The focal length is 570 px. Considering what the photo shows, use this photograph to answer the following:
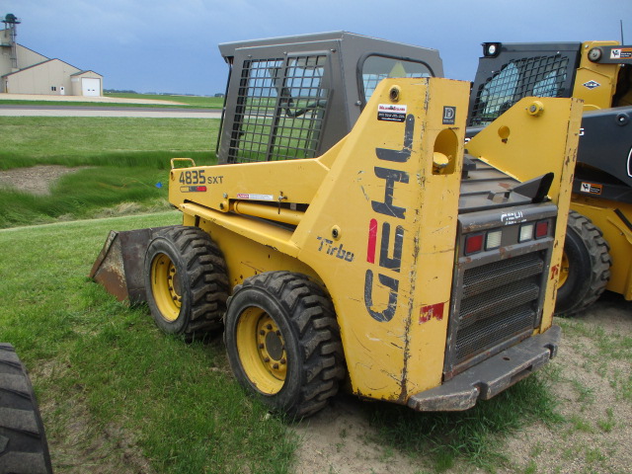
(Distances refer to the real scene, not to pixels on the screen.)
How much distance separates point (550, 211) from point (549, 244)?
21 cm

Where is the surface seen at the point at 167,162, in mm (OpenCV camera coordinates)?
(-4993, -2505, 19297)

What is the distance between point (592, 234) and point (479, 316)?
2.39 m

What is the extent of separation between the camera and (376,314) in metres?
2.85

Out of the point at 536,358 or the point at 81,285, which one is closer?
the point at 536,358

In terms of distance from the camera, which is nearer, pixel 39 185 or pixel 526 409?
pixel 526 409

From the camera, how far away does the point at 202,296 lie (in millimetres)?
4148

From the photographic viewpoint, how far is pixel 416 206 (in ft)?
8.61

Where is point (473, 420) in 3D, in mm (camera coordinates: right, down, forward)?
(920, 1070, 3354)

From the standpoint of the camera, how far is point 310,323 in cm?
311

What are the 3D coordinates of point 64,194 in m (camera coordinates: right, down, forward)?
(-6.44, -1.10, 14.73)

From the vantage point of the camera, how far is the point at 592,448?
10.6 ft

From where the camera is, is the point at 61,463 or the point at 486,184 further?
the point at 486,184

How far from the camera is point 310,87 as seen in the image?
3.60m

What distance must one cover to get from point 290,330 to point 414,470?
3.16 feet

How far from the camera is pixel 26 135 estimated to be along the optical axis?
22.1 m

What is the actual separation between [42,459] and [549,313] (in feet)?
9.93

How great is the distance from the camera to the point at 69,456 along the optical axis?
3.03m

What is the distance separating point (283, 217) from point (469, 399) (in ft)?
4.99

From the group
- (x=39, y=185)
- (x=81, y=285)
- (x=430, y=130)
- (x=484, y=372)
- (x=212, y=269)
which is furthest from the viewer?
(x=39, y=185)

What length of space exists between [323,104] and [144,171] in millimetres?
15439

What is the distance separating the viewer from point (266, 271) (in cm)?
392

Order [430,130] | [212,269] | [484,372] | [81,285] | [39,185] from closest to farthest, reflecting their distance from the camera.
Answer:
1. [430,130]
2. [484,372]
3. [212,269]
4. [81,285]
5. [39,185]
